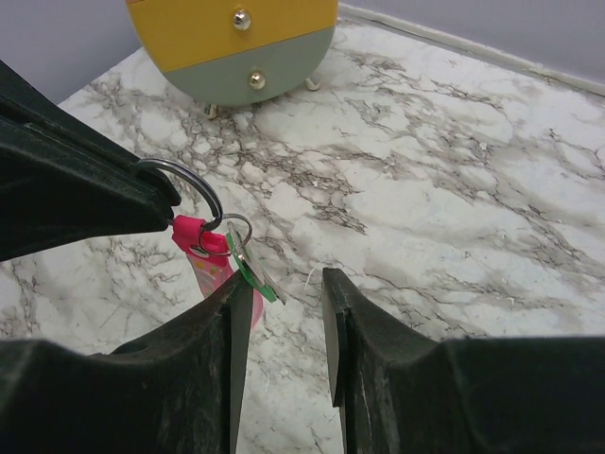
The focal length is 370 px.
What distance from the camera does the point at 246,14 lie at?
1.318ft

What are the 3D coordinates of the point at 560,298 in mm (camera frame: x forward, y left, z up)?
(337, -235, -64)

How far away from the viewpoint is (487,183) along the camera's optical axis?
41.4cm

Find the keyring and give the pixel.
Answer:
[194,188]

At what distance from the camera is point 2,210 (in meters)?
0.113

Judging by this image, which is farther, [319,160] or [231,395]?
[319,160]

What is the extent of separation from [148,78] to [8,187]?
58.5cm

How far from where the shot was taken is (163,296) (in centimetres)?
39.5

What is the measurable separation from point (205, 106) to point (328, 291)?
1.552 feet

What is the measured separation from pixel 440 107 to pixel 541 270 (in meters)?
0.243

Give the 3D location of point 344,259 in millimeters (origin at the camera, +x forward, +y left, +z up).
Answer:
(389, -42, -32)

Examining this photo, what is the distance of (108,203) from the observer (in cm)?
10.8

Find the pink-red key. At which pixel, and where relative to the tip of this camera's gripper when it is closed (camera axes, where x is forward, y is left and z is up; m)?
(210, 267), offset (-0.019, 0.026, 0.005)

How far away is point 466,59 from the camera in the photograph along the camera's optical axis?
0.529m

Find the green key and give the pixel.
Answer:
(251, 269)

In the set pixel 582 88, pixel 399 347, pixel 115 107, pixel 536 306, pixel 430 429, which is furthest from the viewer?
pixel 115 107

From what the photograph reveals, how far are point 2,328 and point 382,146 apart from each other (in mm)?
481

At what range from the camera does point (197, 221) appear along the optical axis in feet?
0.398

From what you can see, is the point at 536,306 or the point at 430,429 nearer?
the point at 430,429

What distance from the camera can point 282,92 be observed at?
1.658ft
